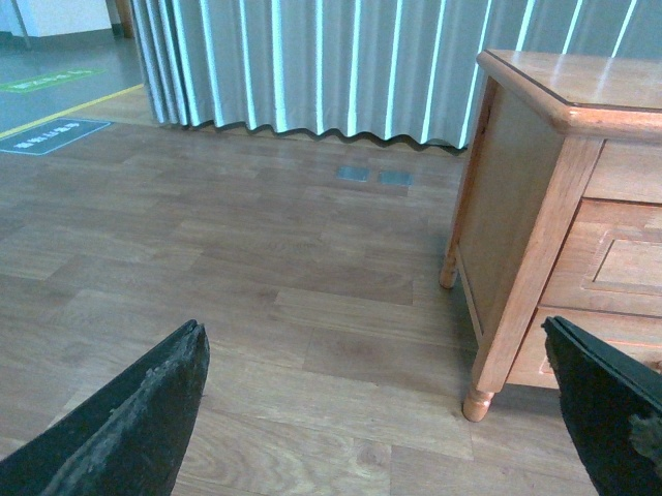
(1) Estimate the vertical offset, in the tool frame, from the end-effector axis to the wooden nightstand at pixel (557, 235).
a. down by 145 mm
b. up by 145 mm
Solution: a. down by 145 mm
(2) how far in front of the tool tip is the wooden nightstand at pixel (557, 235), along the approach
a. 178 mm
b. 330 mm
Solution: b. 330 mm
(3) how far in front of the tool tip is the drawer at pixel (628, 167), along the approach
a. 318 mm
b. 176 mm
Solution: a. 318 mm
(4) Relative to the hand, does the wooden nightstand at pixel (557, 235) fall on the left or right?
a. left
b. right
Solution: b. right
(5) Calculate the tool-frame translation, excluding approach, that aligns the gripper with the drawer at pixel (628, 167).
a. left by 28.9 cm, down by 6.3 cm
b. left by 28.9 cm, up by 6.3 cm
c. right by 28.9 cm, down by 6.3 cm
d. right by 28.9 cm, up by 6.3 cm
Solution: c. right by 28.9 cm, down by 6.3 cm
